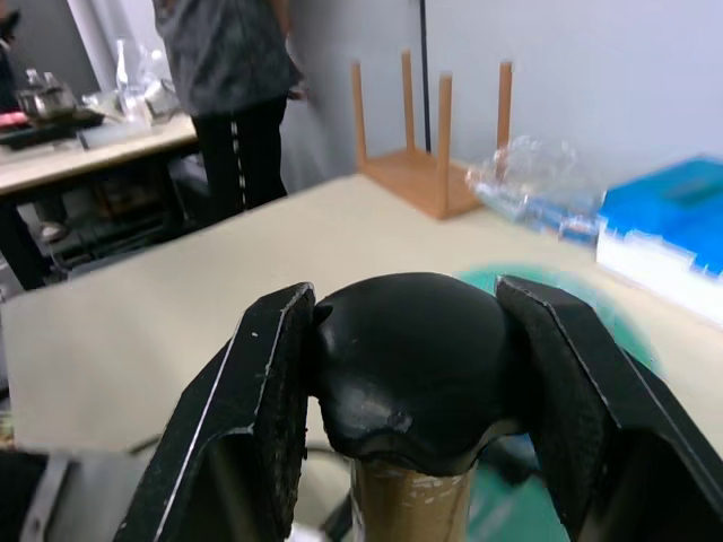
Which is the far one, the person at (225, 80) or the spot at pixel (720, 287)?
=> The more distant is the person at (225, 80).
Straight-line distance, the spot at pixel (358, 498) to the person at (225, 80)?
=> Estimated: 1.200 m.
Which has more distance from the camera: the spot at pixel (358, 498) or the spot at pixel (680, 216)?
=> The spot at pixel (680, 216), I'd say.
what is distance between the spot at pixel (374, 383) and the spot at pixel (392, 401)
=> The distance is about 0.004 m.
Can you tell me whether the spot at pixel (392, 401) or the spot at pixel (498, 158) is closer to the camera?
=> It looks like the spot at pixel (392, 401) is nearer.
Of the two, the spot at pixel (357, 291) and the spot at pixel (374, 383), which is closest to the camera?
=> Pretty sure it's the spot at pixel (374, 383).
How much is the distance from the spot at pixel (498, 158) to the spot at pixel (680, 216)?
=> Around 0.295 m, point to point.
